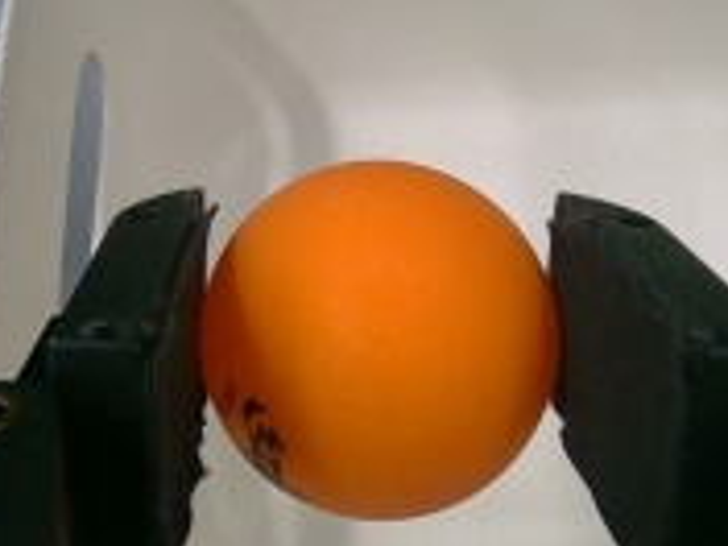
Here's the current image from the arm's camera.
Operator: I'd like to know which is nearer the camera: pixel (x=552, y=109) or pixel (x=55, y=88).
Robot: Pixel (x=55, y=88)
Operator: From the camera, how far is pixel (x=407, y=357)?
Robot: 8.1 cm
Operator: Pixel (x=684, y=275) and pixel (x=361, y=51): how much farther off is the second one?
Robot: 22.2 cm
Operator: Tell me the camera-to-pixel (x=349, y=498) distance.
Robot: 8.9 cm
